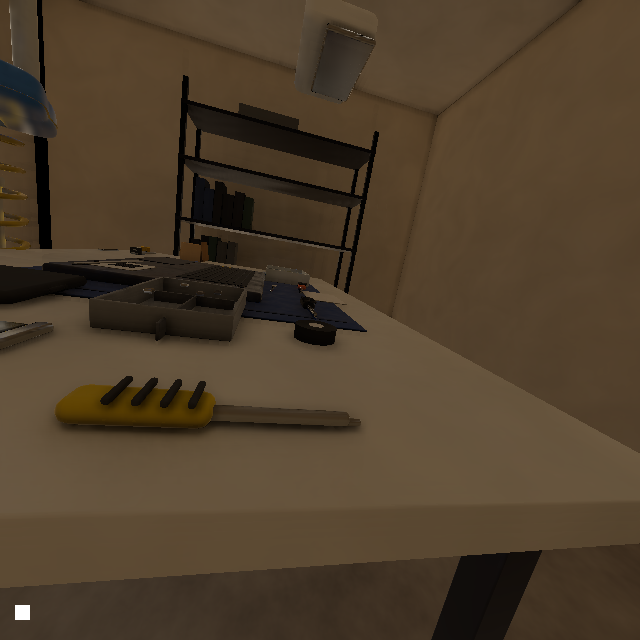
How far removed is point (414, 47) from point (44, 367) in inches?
121.05

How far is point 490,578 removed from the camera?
11.14 inches

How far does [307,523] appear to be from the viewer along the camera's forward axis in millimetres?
140

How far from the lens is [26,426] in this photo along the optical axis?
0.522 feet

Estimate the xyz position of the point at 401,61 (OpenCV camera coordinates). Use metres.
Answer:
(0.692, -2.196, 2.316)

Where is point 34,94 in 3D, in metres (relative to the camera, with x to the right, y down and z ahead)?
(-0.669, -0.528, 0.639)

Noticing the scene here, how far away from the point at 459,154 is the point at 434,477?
312.7 centimetres

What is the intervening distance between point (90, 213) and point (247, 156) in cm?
161.7

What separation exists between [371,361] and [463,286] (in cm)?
223.3

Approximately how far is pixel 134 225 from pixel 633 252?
365.9 cm

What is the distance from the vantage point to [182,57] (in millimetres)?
2476

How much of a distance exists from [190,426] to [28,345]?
20.9cm

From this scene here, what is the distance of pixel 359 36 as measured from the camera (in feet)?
1.195

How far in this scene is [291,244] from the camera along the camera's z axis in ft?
9.973

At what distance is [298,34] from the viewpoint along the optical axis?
87.47 inches

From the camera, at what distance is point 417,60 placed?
7.464ft

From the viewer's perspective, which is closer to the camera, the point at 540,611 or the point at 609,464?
the point at 609,464

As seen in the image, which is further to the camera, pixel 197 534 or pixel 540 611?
pixel 540 611

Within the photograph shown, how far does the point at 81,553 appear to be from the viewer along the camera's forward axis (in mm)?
122

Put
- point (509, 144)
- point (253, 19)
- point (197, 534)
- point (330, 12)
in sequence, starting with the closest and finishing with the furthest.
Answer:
point (197, 534)
point (330, 12)
point (509, 144)
point (253, 19)

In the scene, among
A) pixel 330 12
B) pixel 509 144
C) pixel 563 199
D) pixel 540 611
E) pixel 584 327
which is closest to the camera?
pixel 330 12

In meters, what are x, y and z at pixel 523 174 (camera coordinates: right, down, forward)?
(1.379, -0.986, 1.847)

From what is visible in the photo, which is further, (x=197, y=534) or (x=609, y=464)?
(x=609, y=464)
